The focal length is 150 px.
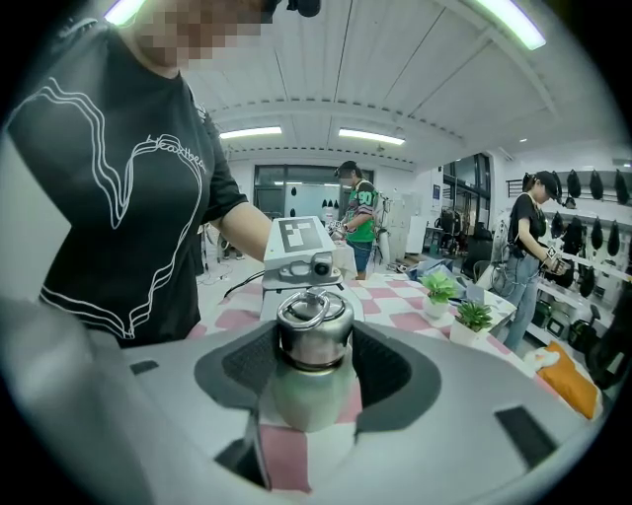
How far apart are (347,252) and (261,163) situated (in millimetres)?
4012

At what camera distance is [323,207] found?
4.142m

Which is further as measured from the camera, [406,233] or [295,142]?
[406,233]

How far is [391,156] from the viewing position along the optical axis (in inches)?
129.81

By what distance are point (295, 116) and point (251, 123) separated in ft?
2.946

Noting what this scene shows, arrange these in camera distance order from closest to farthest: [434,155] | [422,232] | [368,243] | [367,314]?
[367,314]
[368,243]
[434,155]
[422,232]

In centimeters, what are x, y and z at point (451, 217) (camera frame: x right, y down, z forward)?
(413.0, -99.4, 352.9)

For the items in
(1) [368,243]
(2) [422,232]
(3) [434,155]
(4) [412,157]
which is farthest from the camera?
(2) [422,232]

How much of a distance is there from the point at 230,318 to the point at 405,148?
13.586 ft

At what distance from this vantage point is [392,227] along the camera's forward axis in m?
3.595

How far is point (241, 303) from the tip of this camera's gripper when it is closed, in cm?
27.6

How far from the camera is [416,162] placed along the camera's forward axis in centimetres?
327.7

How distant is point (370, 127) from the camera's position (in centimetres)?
223.7

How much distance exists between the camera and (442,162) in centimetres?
244.4

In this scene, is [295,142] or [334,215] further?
[334,215]

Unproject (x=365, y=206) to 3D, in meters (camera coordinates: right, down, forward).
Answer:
(0.439, -0.381, 1.233)

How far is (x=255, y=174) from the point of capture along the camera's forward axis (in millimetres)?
3955

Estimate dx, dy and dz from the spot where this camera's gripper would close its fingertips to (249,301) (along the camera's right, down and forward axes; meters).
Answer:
(-0.151, 0.069, 0.222)

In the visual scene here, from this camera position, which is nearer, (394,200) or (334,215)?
(394,200)

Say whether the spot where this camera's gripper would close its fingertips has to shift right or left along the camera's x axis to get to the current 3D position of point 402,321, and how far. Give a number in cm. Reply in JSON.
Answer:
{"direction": "right", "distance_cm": 19.1}

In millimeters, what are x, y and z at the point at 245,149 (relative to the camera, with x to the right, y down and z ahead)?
(-1893, -2731, 3360)

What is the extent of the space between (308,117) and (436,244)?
15.279 ft

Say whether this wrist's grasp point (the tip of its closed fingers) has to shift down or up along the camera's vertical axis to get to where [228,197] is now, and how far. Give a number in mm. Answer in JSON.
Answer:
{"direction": "up", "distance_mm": 175}

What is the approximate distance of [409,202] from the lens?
348.8 centimetres

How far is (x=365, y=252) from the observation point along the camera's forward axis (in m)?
1.459

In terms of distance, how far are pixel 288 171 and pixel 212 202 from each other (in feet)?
14.075

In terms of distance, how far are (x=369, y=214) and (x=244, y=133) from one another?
2604 millimetres
